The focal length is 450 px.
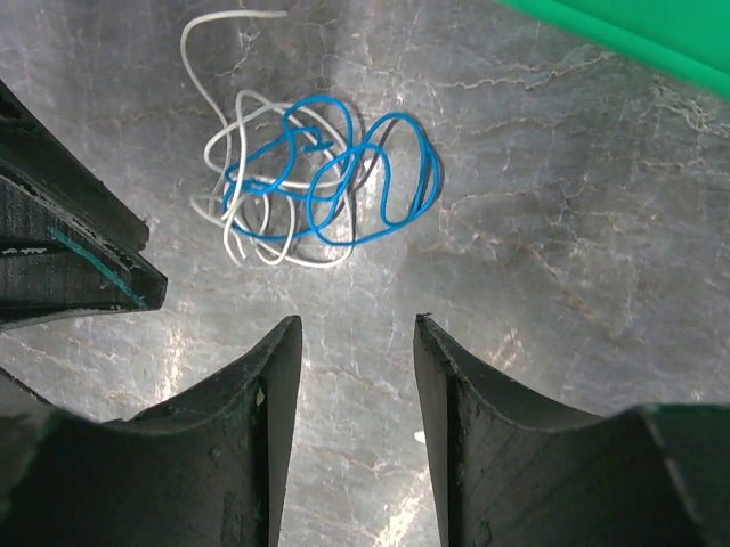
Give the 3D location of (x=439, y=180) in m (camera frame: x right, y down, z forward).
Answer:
(0.030, -0.037, 0.174)

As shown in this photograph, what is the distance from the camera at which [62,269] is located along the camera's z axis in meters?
0.14

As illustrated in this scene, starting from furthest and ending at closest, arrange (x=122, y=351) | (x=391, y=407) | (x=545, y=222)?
(x=122, y=351), (x=391, y=407), (x=545, y=222)

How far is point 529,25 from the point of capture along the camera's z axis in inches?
5.84

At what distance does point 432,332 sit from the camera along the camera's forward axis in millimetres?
128

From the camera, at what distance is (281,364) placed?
0.362 ft

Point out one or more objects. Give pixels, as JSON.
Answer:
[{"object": "thin white wire", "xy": [234, 171]}, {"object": "thin blue wire", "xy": [325, 182]}]

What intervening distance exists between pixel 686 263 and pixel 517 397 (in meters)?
0.11

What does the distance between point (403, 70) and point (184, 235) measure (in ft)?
0.45

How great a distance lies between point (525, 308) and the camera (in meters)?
0.18

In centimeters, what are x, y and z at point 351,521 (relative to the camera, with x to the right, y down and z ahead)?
(-0.6, 13.8, 24.7)

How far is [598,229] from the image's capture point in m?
0.16

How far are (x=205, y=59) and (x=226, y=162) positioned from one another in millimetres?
45

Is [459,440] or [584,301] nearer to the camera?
[459,440]

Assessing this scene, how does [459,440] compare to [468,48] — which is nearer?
[459,440]

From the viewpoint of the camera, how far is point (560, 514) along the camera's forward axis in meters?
0.05

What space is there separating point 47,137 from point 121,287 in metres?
0.06

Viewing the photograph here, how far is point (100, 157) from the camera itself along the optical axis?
234mm
